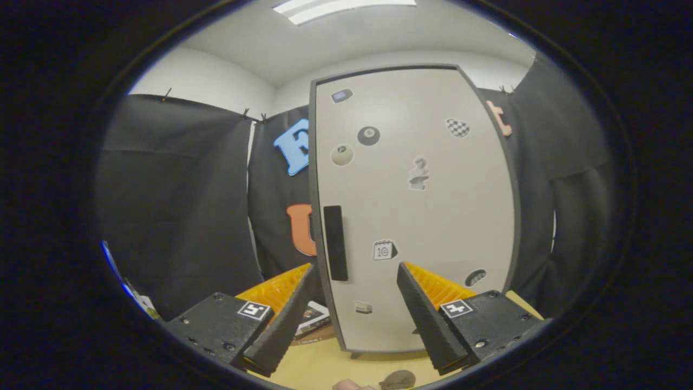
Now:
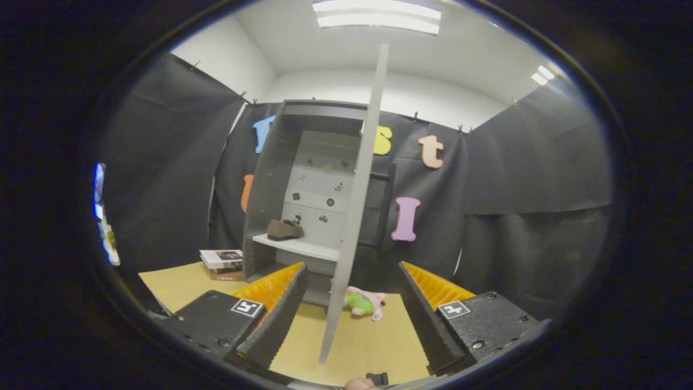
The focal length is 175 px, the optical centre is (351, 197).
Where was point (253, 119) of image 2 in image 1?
[271, 137]
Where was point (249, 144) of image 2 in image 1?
[277, 167]
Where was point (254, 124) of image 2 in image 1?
[275, 142]
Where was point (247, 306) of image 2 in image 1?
on the gripper
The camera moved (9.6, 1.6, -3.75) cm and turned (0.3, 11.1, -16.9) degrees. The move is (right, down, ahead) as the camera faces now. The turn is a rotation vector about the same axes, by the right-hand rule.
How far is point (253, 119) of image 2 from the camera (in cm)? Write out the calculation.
In image 1: (271, 137)
Lens distortion: too large to triangulate
Estimated depth ≈ 112.0 cm
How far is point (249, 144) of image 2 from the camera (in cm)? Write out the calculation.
In image 1: (277, 167)
Lens distortion: too large to triangulate
Estimated depth ≈ 108.1 cm
